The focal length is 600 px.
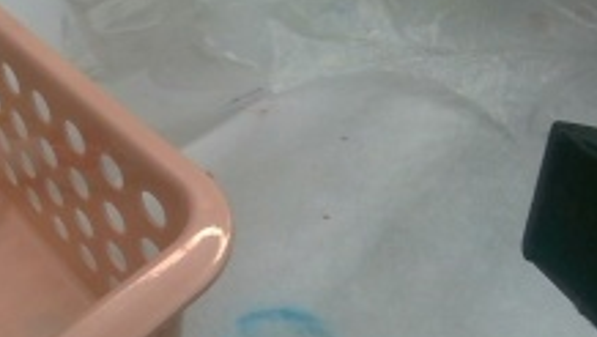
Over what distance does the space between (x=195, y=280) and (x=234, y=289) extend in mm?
97

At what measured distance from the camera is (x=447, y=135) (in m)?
0.26

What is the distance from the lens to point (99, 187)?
0.14 meters

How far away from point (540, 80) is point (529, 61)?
0.046 ft

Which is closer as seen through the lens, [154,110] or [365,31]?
[154,110]

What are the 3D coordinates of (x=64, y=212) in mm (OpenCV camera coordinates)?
(-68, 13, 165)

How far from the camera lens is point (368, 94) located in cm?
27.3

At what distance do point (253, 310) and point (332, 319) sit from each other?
2.5 centimetres

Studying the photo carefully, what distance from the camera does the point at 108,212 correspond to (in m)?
0.14

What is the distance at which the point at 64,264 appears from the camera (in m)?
0.19

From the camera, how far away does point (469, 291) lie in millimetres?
208

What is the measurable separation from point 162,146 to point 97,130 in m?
0.02

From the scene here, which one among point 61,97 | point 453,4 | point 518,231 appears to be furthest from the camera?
point 453,4

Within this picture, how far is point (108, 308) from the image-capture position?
3.65 inches

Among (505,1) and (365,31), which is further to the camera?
(505,1)

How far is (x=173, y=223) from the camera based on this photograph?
0.12 meters

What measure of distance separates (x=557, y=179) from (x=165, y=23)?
0.796ft

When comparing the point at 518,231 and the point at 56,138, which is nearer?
the point at 56,138

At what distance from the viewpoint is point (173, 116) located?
9.72 inches

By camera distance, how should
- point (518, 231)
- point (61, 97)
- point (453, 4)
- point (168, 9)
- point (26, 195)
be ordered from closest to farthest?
point (61, 97) → point (26, 195) → point (518, 231) → point (168, 9) → point (453, 4)

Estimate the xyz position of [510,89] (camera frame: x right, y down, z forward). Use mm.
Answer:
(95, -36, 290)

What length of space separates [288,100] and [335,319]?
10.7 centimetres

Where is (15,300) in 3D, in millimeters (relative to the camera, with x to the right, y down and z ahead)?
(-90, 42, 176)
